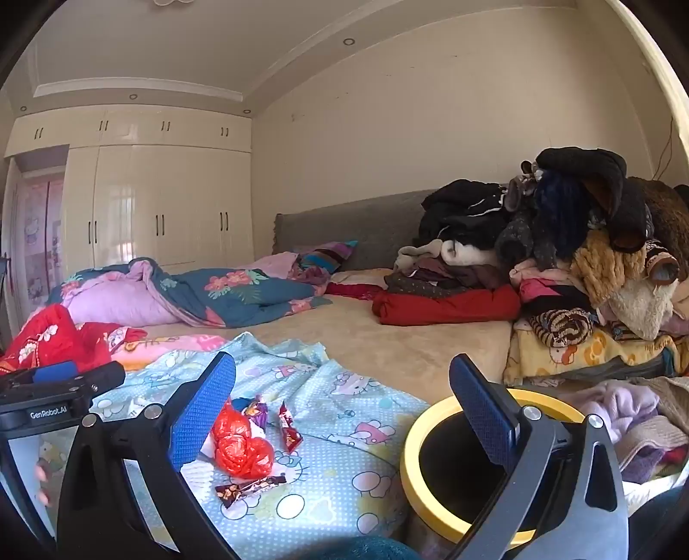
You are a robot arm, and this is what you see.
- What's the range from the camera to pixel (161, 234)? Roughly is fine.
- 232 cm
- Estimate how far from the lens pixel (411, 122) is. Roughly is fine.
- 167 cm
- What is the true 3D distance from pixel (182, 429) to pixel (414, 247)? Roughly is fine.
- 107 cm
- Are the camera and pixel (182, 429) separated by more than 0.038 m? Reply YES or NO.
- YES
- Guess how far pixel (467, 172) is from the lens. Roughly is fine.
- 149 cm
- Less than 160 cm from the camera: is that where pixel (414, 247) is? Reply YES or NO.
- YES
